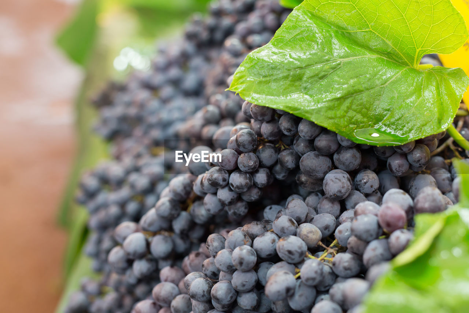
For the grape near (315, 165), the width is 0.016 m.
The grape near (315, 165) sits 0.242 m from the camera.
